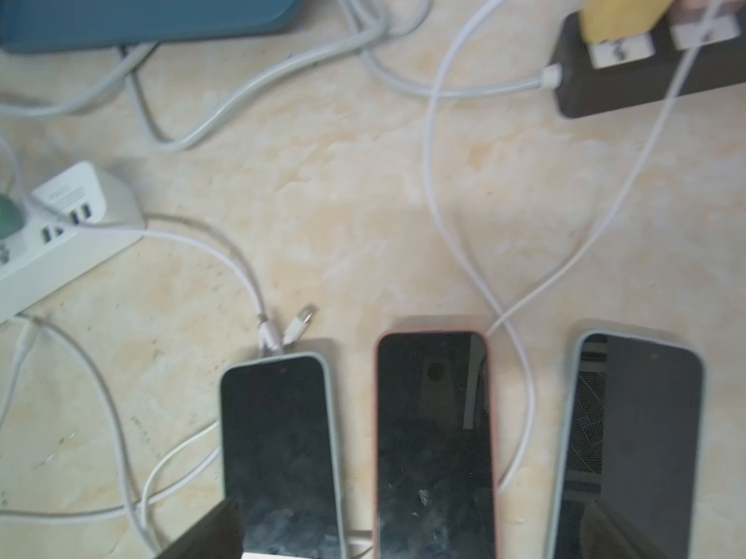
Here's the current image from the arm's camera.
Measured left/right from the fingertips, the pink-cased phone at x=434, y=451 sits 1.0cm right.
The remaining forward travel before the fingers are even with the teal-cased phone at x=279, y=451 is 9.1cm.
The left-right offset of the teal-cased phone at x=279, y=451 with respect to the end effector is 8.6cm left.
Along the tool axis, the pink-cased phone at x=434, y=451 sits beyond the tool tip by 8.3cm.
